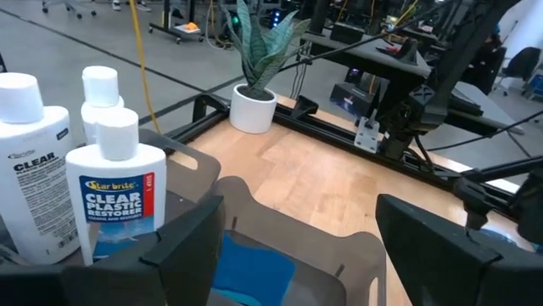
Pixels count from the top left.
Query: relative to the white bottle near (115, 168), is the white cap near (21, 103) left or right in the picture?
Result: left
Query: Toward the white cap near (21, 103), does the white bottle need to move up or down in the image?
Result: up
